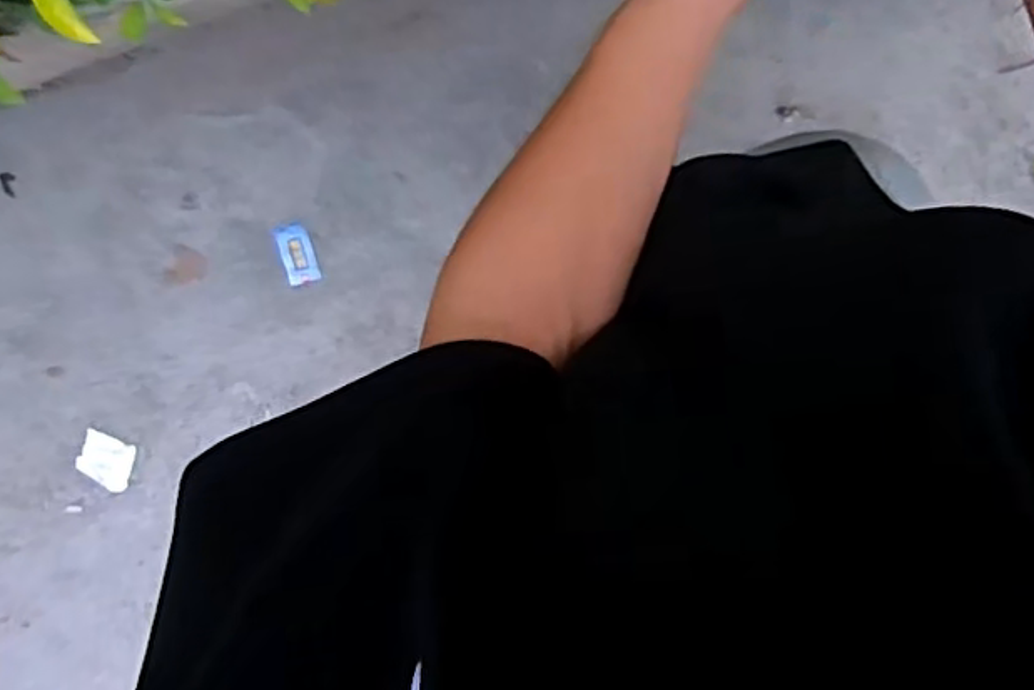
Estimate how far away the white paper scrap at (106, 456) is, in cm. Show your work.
Endpoints: (79, 452), (133, 472)
Physical span ≈ 9.9 cm
Apparent span = √((133 − 79)² + (472 − 452)²) = 58 px
Focal length ≈ 950 px
Distance = focal length × physical span / apparent span = 950 × 9.9 / 58 = 162.2 cm
